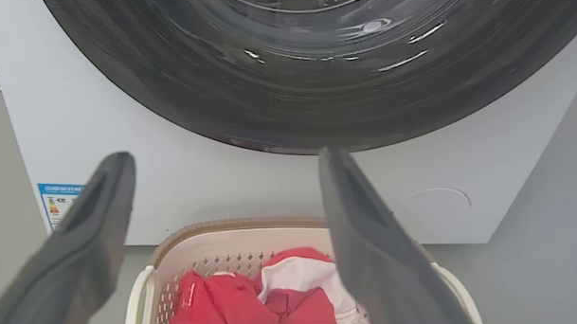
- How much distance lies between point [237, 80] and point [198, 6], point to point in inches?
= 3.1
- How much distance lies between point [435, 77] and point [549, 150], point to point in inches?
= 23.6
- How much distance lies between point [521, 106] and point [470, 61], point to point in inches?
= 5.3
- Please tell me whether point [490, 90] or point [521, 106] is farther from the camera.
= point [521, 106]
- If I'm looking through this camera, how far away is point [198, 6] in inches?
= 16.5
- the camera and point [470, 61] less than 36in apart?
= yes
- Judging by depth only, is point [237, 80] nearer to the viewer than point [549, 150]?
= yes
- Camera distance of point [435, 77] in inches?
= 17.2
